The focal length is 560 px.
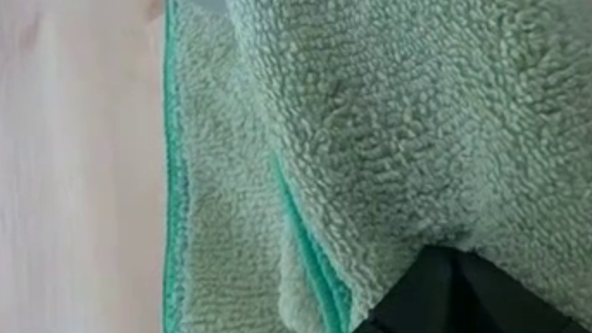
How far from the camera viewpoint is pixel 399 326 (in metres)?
0.07

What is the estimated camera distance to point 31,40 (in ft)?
0.67

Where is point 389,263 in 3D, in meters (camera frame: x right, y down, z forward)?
(0.018, 0.018, 0.105)

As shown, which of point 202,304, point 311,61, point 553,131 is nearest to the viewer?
point 553,131

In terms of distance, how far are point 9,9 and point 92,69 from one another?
0.179 feet

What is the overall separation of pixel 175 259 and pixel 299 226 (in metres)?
0.04

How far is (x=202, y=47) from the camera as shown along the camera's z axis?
0.16 m

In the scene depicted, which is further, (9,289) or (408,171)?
(9,289)

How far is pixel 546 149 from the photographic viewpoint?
0.308 ft

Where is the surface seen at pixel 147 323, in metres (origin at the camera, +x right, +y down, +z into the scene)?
(-0.038, 0.042, 0.156)

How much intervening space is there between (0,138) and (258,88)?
12.6 cm

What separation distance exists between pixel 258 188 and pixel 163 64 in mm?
50

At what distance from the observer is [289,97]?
11.4 centimetres

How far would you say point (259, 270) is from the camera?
13.6 cm

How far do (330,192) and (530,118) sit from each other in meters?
0.04

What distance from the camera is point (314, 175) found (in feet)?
0.36

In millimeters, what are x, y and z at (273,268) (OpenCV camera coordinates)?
(-5, 24, 134)

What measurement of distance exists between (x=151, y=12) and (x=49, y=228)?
0.07 metres

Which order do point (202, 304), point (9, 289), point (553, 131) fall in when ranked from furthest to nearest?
1. point (9, 289)
2. point (202, 304)
3. point (553, 131)

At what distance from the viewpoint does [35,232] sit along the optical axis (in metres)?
0.19

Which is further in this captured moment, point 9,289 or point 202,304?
point 9,289

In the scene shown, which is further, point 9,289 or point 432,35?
point 9,289

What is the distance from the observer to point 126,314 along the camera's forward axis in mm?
161
